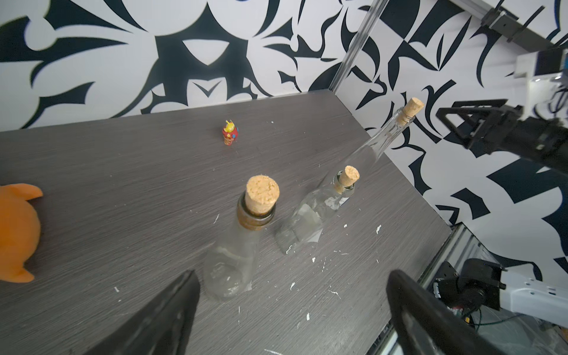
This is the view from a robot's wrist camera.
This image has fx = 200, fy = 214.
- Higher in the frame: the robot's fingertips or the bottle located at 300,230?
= the bottle located at 300,230
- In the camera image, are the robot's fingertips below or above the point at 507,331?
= above
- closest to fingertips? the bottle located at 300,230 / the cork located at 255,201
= cork
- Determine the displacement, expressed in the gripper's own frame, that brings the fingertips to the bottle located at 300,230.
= 21 mm to the right, then 164 mm down, then 213 mm forward
